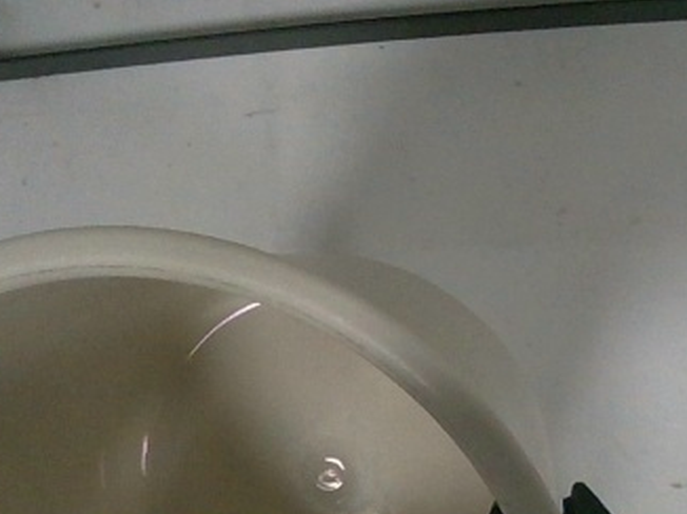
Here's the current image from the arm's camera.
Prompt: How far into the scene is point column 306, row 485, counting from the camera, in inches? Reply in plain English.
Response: Along the camera's viewing axis, point column 306, row 485 is 6.5 in out.

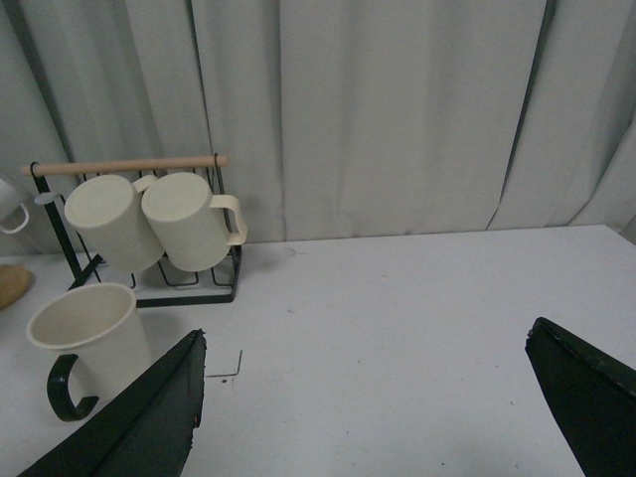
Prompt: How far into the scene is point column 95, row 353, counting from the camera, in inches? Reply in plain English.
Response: Along the camera's viewing axis, point column 95, row 353 is 13.6 in out.

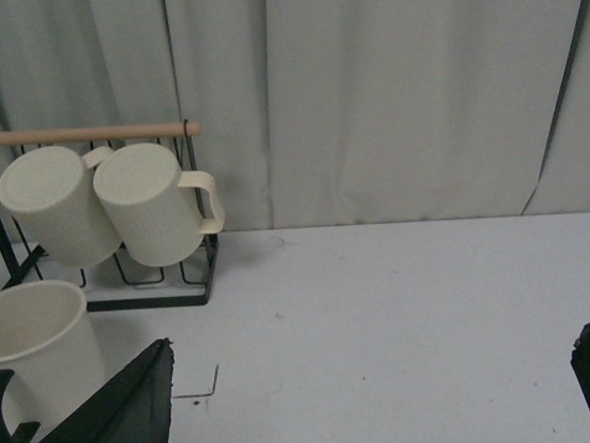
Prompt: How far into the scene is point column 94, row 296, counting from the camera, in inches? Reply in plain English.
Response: Along the camera's viewing axis, point column 94, row 296 is 21.3 in out.

